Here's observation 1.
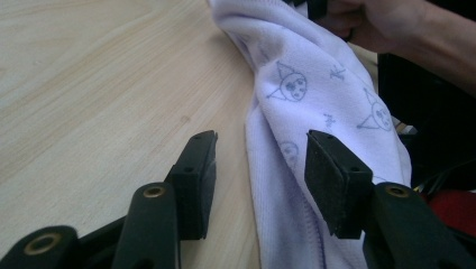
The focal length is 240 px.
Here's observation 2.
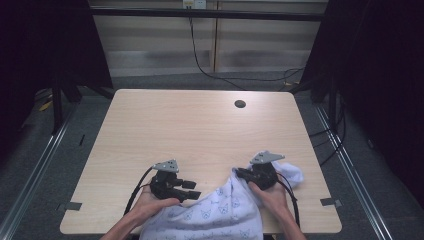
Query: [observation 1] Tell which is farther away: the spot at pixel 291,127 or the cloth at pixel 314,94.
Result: The cloth at pixel 314,94
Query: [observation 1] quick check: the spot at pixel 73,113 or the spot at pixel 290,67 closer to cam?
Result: The spot at pixel 73,113
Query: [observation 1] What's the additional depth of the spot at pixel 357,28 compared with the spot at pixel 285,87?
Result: 81 mm
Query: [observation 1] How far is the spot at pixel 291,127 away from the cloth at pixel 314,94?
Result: 41 mm
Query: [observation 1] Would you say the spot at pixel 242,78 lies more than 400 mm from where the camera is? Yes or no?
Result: No
